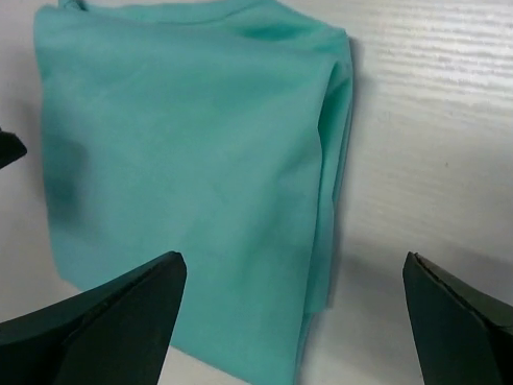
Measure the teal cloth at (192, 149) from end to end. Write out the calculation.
Physical size ≈ 23.0 cm
Edge pixels: (190, 354), (194, 3)
Size in the image = √((194 − 190)² + (354 − 3)²) = 351 px
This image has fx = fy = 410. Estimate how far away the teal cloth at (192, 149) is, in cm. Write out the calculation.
Depth = focal length × physical size / size in the image = 410 × 23.0 / 351 = 26.9 cm
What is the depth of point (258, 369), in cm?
26.2
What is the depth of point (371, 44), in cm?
20.7
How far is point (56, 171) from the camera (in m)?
0.307
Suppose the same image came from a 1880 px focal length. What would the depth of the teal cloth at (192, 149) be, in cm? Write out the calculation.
Depth = focal length × physical size / size in the image = 1880 × 23.0 / 351 = 123.2 cm
